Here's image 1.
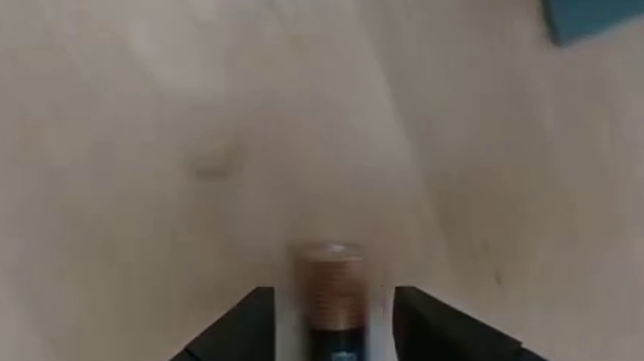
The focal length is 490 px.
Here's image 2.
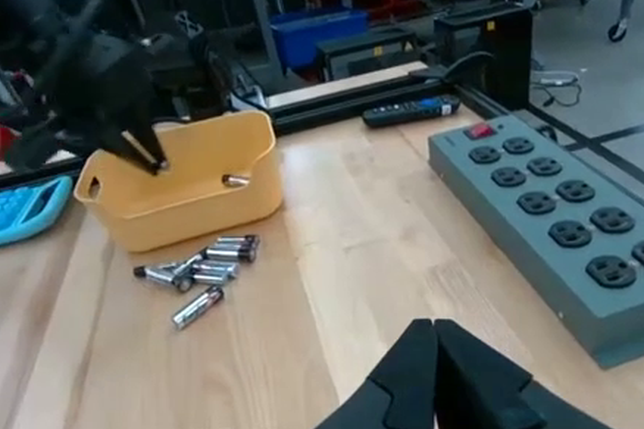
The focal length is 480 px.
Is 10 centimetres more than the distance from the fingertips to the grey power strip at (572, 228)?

No.

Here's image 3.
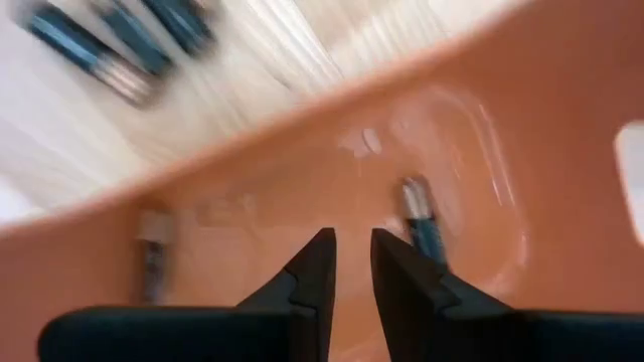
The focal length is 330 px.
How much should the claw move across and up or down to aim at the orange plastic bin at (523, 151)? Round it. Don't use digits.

Eight centimetres right / two centimetres up.

